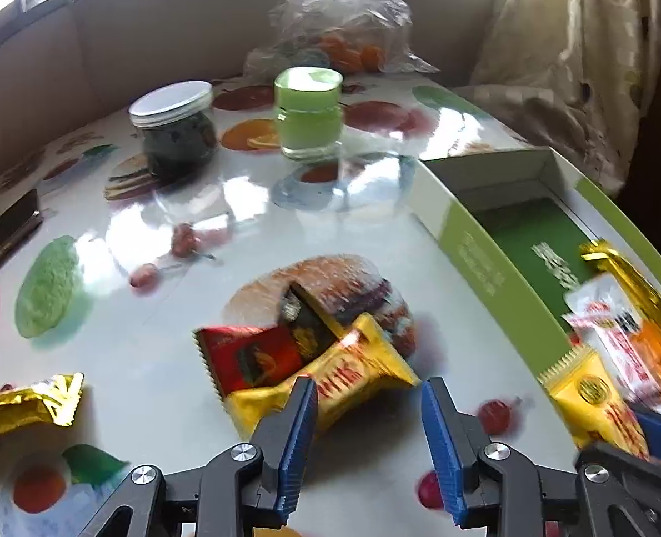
farther target (pixel 500,251, the yellow packet near 336,375) ... Pixel 500,251.
farther target (pixel 167,499, pixel 349,301) ... Pixel 349,301.
farther target (pixel 299,477, pixel 359,284) ... Pixel 359,284.
farther target (pixel 96,329, pixel 265,490) ... Pixel 96,329.
